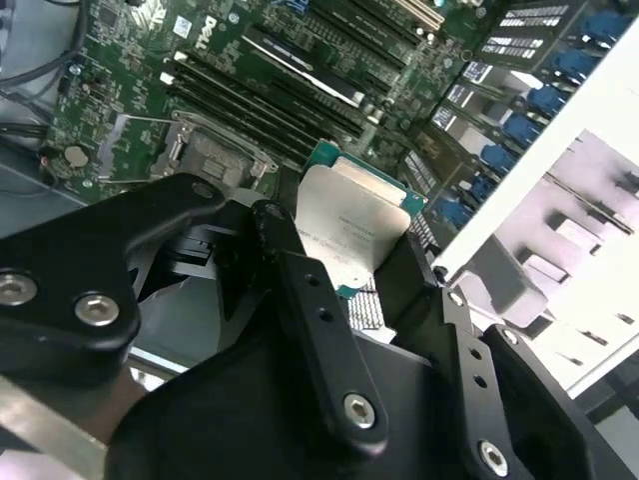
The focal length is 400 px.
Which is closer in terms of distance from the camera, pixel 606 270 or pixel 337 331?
pixel 337 331

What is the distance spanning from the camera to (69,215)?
76 mm

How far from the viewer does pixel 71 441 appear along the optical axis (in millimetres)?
53

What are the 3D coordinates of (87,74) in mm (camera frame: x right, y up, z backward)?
(-194, 138, -330)

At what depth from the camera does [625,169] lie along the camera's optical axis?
1.229 feet

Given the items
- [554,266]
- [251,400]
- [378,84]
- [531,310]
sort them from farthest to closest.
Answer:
[554,266]
[378,84]
[531,310]
[251,400]

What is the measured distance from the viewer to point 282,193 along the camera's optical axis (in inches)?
5.07

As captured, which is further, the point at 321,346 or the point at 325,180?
the point at 325,180

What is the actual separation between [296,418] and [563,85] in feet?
0.782

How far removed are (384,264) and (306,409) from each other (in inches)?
3.64

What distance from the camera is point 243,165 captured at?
1.190ft

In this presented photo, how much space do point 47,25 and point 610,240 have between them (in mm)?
566

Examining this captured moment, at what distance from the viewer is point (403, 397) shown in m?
0.078

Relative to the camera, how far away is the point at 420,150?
293 millimetres

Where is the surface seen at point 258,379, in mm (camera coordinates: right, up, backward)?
(-10, -24, -68)

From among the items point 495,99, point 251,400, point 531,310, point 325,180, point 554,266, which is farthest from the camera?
point 554,266

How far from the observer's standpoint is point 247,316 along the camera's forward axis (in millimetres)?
96

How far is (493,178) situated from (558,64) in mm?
69

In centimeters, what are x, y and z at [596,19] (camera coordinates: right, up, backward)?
(14.6, 11.5, -20.6)

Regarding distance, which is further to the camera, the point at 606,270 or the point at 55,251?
the point at 606,270

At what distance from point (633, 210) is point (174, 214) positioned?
0.464 metres

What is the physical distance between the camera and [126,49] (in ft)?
1.051

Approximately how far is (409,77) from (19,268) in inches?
12.81
